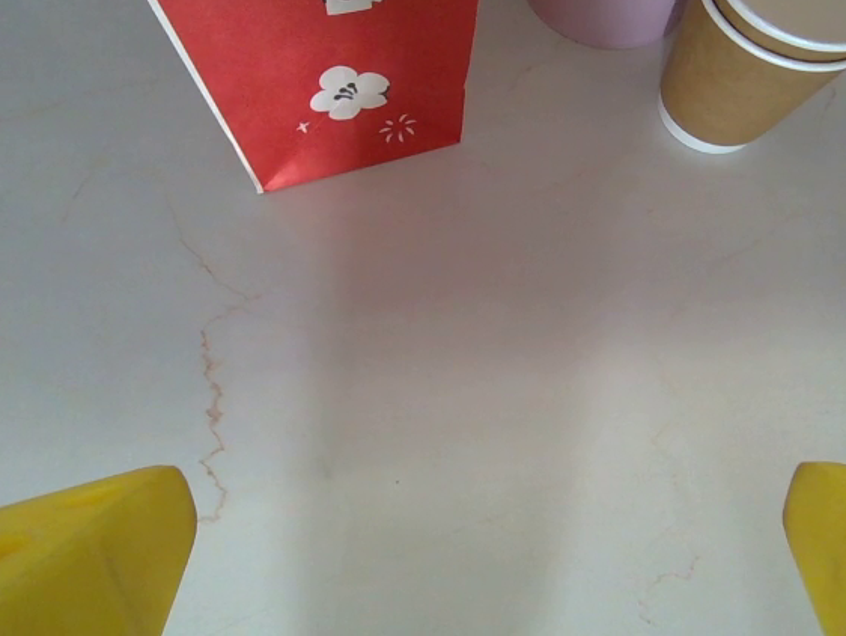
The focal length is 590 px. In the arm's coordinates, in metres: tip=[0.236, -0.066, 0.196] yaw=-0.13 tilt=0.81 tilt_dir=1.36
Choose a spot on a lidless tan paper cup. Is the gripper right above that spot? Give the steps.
Lidless tan paper cup: at (779, 42)
Going straight down, the gripper lands at: (452, 497)
Offset right in the picture: about 0.124 m
Offset up in the picture: about 0.167 m
Picture right, in the arm's axes = (cos(yaw), sin(yaw)) = (cos(-0.13), sin(-0.13)) = (0.992, -0.130)
Picture up, in the arm's axes = (-sin(yaw), cos(yaw)) = (0.130, 0.992)
Move = offset right * picture right + offset up * picture up = 0.124 * (0.992, -0.130) + 0.167 * (0.130, 0.992) = (0.145, 0.150) m
Goal = tip + move = (0.236, -0.066) + (0.145, 0.150) = (0.381, 0.084) m
Length of the move = sqrt(0.145^2 + 0.150^2) = 0.209 m
Lined up (within 0.02 m)? 0.209 >= 0.02, so no
